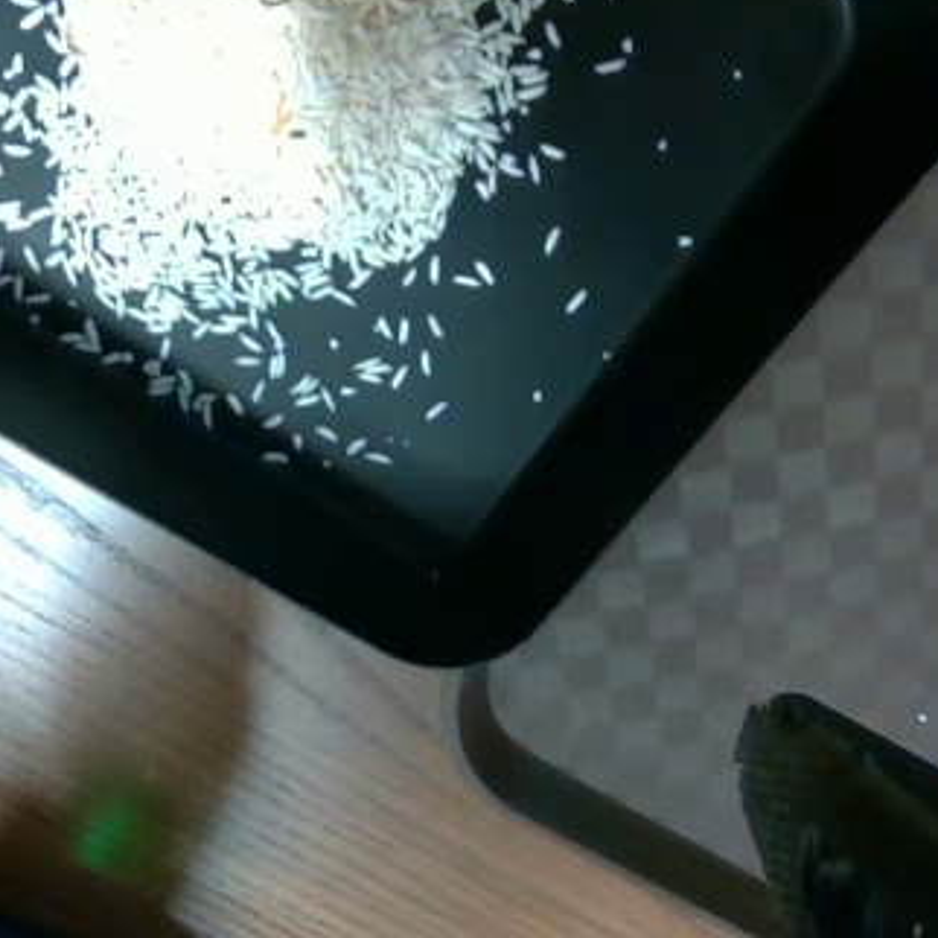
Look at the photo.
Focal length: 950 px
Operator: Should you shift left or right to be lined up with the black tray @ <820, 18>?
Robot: Right.
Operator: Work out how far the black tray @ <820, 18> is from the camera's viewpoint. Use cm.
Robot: Roughly 20.7 cm.
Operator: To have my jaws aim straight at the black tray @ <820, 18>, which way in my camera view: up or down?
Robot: Up.
